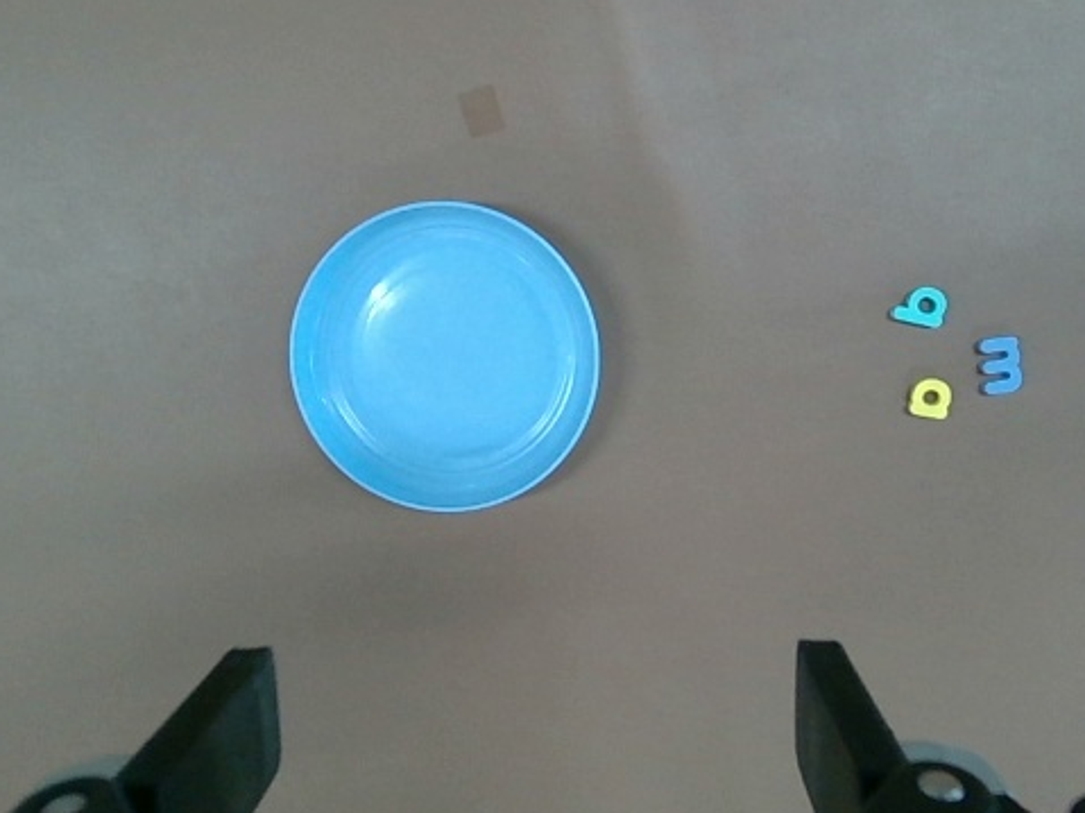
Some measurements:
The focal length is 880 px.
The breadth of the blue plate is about 19.9 centimetres.
